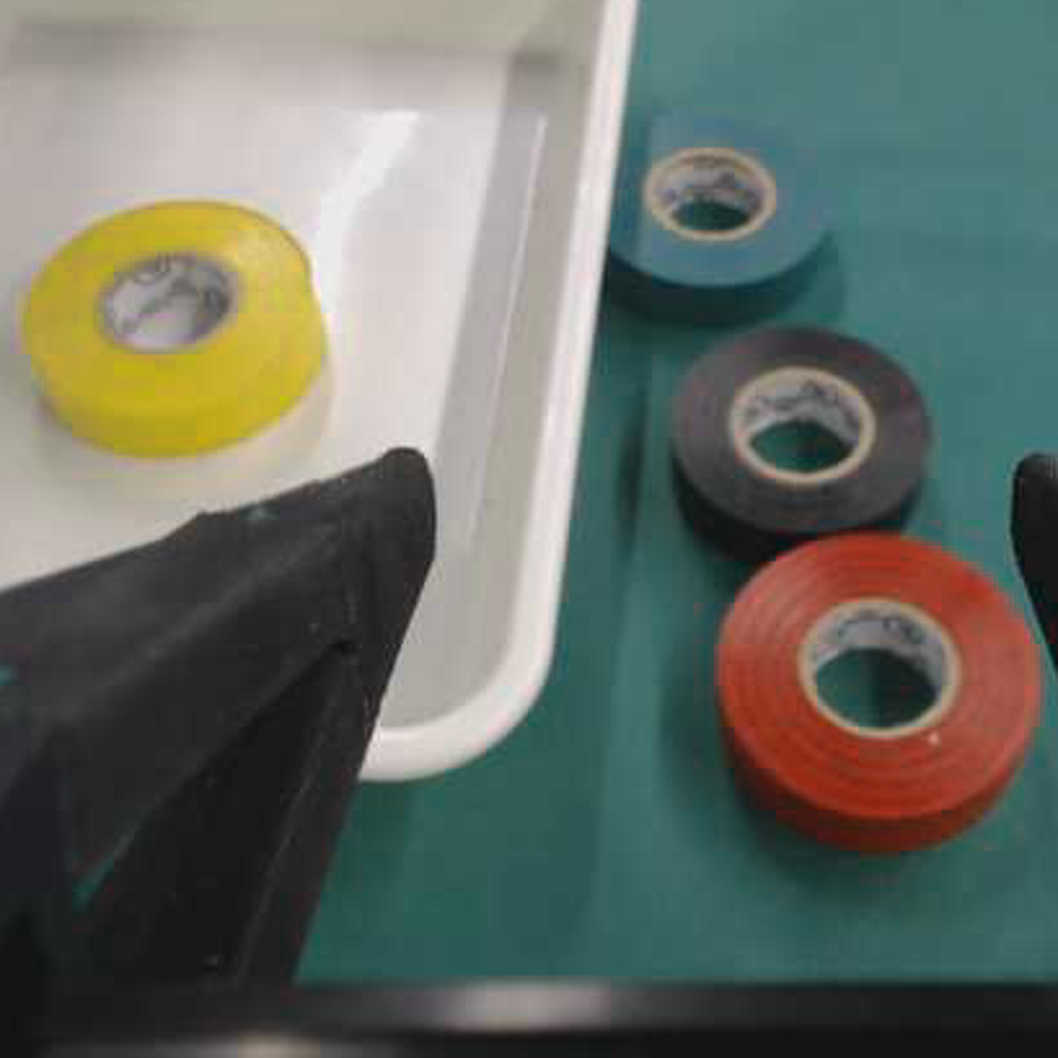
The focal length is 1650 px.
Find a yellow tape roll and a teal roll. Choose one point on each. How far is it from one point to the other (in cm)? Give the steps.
Yellow tape roll: pixel (174, 332), depth ≈ 44.4 cm
Teal roll: pixel (720, 228), depth ≈ 48.1 cm
Gap across the image ≈ 15.1 cm
Depth gap = 48.1 - 44.4 = 3.7 cm
Total distance = sqrt(gap across the image^2 + depth gap^2) = sqrt(15.1^2 + 3.7^2) = 15.5 cm
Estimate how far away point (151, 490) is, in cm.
41.6
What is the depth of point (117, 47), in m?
0.520
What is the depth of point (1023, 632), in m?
0.382
